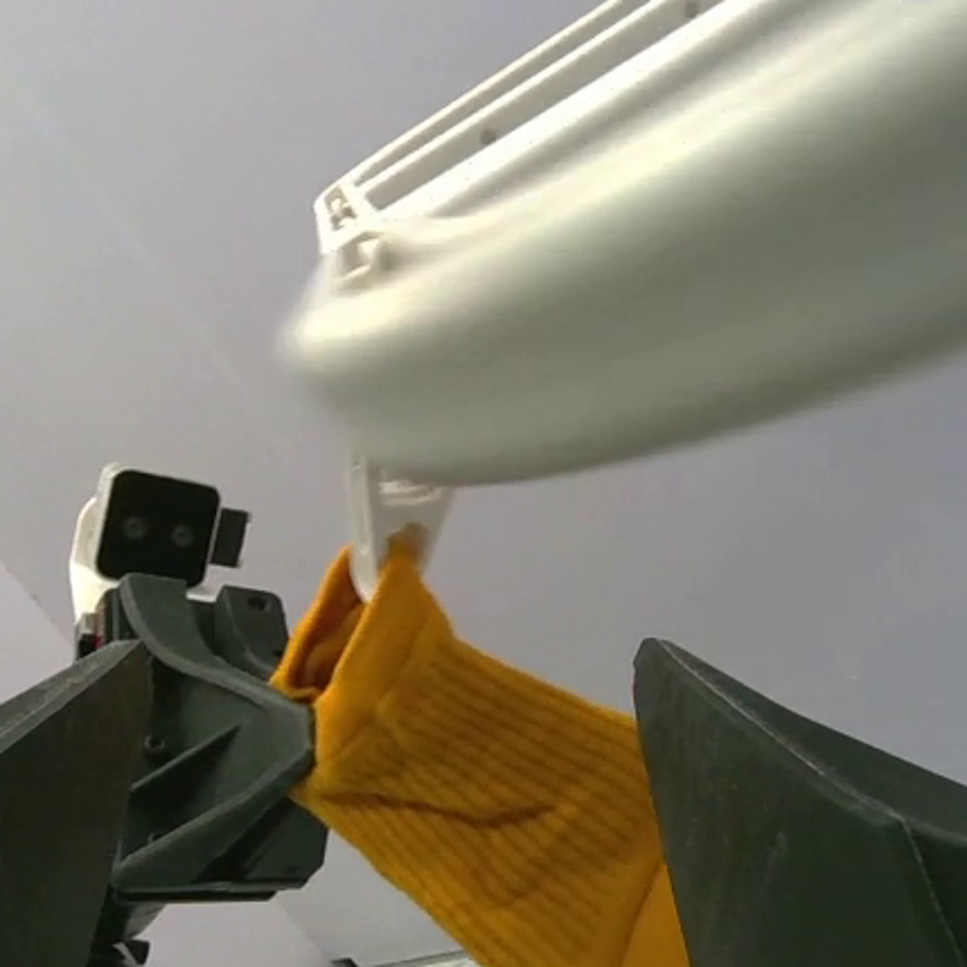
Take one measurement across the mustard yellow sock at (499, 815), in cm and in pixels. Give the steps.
Real size ≈ 5.9 cm
Endpoints: (416, 899), (603, 710)
Size in the image = √((603 - 416)² + (899 - 710)²) = 266 px
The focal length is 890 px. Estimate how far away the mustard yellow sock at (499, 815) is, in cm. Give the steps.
Distance from the camera = focal length · real size / size in the image = 890 · 5.9 / 266 = 19.7 cm
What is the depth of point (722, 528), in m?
0.570
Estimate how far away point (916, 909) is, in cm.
6.8
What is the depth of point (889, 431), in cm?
50.2
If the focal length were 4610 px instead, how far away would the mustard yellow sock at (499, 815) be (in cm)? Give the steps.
Distance from the camera = focal length · real size / size in the image = 4610 · 5.9 / 266 = 102.3 cm
